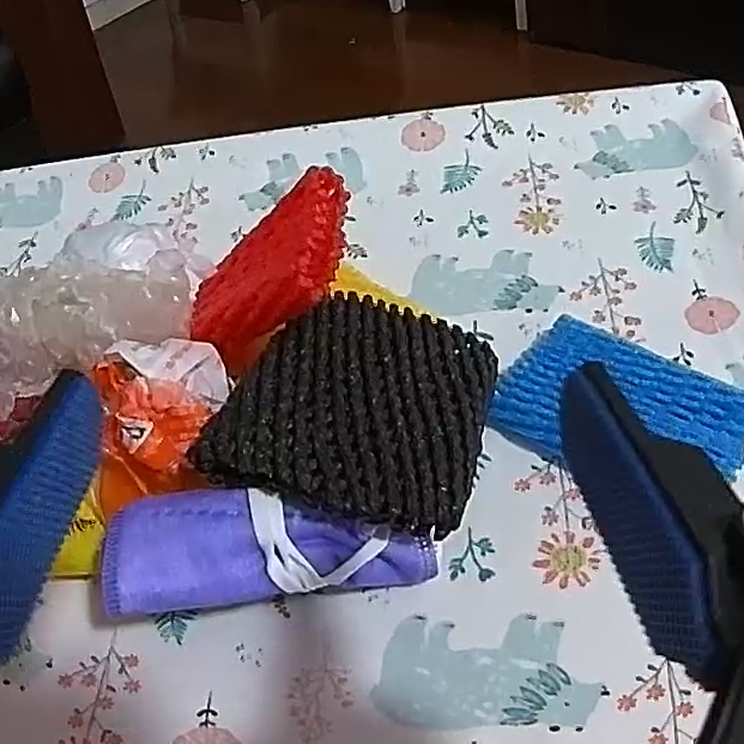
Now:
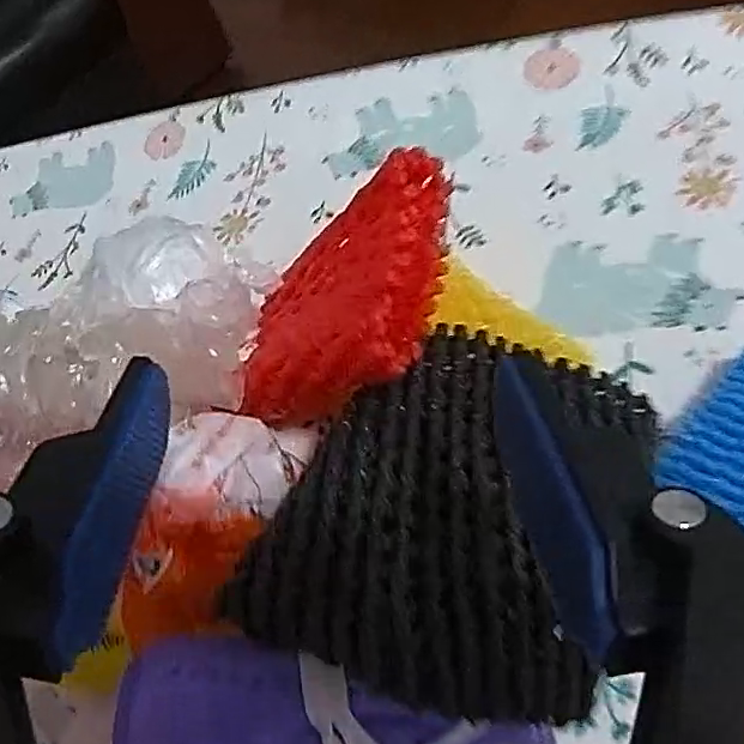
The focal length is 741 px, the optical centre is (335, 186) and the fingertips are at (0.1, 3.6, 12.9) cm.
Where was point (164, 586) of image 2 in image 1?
[145, 449]
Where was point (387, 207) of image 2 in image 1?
[305, 205]
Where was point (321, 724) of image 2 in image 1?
[266, 544]
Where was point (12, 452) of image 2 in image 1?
[14, 372]
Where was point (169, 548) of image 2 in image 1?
[150, 421]
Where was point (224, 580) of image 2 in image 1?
[188, 449]
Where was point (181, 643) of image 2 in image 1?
[157, 496]
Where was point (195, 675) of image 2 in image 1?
[172, 513]
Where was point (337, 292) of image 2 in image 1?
[265, 264]
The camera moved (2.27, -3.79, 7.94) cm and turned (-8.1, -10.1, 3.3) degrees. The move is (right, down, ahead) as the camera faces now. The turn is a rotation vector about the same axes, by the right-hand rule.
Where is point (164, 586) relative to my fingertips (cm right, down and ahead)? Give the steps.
Match in image 1: (145, 449)
Lens distortion: too large to triangulate
Depth ~ 14.2 cm
Right of the camera ~ -3.7 cm
Down from the camera ~ 8.8 cm
Offset = (right, down, depth) - fingertips = (-3.7, 8.8, 14.2) - (0.1, 3.6, 12.9) = (-3.8, 5.2, 1.3) cm
Would closing now pinch that exact spot? no
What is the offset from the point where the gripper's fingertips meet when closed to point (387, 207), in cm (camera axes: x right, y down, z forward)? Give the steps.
Match in image 1: (305, 205)
Lens distortion: small
Without the rotation = (305, 205) rotated by (8.1, 10.1, -3.3) degrees = (435, 97)
Parallax in y = 97 - 207 = -110 px
Pixels from centre = 97 - 186 = -89 px
Depth = (focal length * move down - pixels from centre * move ahead) / parallax = (741 * (-3.79) - (-89) * 7.94) / (-110) = (-2808.39 - (-706.66)) / (-110) = -2101.73 / (-110) = 19.1 cm
Right of the camera = (x - centre x) * depth / focal length = (387 - 335) * 19.1 / 741 = 1.3 cm
Down from the camera = (y - centre y) * depth / focal length = (207 - 186) * 19.1 / 741 = 0.5 cm
Offset = (right, down, depth) - fingertips = (1.3, 0.5, 19.1) - (0.1, 3.6, 12.9) = (1.2, -3.1, 6.2) cm
Would closing now pinch that exact spot? no
